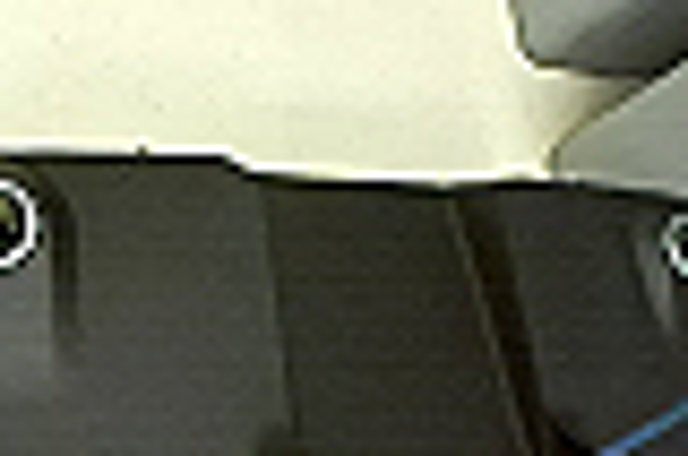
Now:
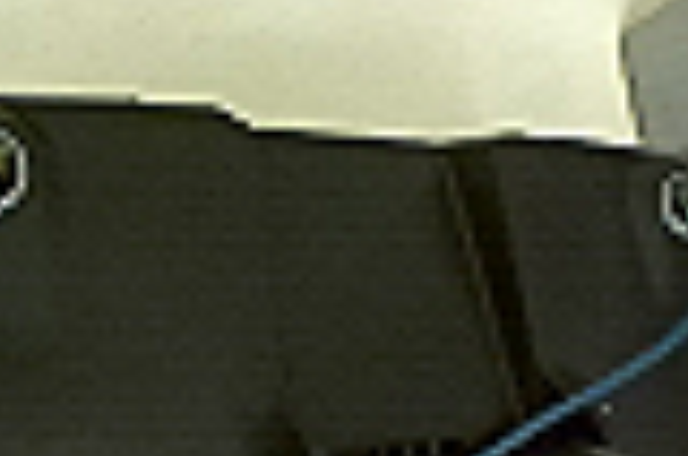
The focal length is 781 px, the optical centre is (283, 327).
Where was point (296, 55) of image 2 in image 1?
[302, 96]
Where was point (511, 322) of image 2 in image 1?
[520, 367]
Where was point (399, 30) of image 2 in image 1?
[404, 69]
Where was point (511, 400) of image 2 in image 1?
[521, 445]
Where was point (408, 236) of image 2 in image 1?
[415, 280]
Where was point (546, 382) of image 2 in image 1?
[556, 428]
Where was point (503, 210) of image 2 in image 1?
[510, 255]
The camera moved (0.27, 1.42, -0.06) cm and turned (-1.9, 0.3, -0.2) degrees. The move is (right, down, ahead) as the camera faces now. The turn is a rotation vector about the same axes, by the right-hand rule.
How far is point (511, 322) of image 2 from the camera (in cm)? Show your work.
In image 1: (520, 367)
Lens distortion: small
With the camera's turn undone = (520, 367) rotated by (1.9, -0.3, 0.2) degrees = (515, 342)
Parallax in y = 342 − 322 = 20 px
Pixels from centre = 342 − 327 = 15 px
Depth = (focal length × move down − pixels from centre × move ahead) / parallax = (781 × 1.42 − 15 × (-0.06)) / 20 = (1109.02 − (-0.9)) / 20 = 1109.92 / 20 = 55.5 cm
